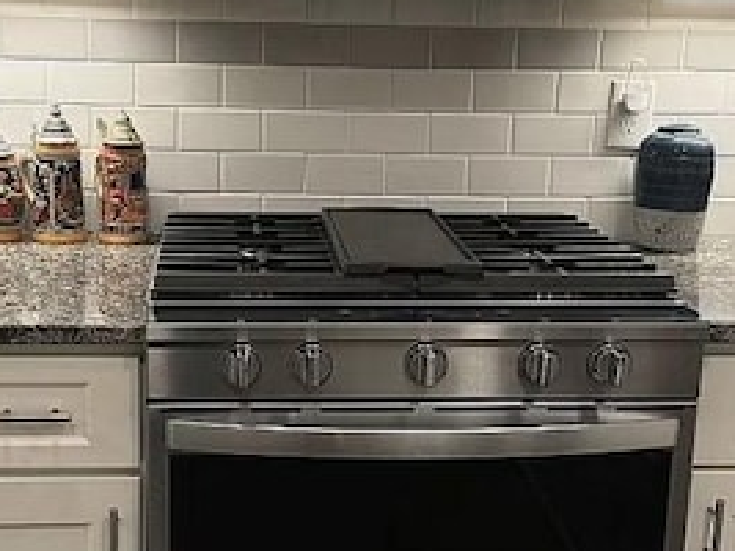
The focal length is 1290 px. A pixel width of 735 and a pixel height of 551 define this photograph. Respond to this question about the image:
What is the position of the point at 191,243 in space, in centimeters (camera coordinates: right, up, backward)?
(-28, 5, -207)

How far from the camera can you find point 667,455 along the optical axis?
6.04 feet

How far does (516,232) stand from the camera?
7.35 feet

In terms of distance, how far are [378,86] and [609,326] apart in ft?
2.56

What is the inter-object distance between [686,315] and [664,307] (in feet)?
0.11

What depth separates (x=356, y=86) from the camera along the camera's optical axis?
236 centimetres

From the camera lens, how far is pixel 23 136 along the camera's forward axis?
2.30 metres

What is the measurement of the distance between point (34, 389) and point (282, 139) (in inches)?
31.3

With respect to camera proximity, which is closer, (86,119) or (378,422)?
(378,422)

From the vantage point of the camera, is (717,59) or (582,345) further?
(717,59)

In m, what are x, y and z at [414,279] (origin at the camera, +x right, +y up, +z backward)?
(0.07, -0.01, -1.86)

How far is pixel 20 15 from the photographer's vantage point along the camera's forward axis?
7.40 feet

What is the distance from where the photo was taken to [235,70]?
2.32m

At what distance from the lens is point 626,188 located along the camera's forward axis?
2.46 m

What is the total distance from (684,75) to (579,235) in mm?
415

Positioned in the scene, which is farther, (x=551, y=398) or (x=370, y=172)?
(x=370, y=172)

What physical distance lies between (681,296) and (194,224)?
0.83 meters

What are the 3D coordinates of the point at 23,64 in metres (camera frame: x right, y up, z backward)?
(-0.61, 0.37, -2.27)

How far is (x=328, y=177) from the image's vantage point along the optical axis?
2391 mm

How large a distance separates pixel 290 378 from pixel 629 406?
48 cm

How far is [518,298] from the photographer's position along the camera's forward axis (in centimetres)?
182
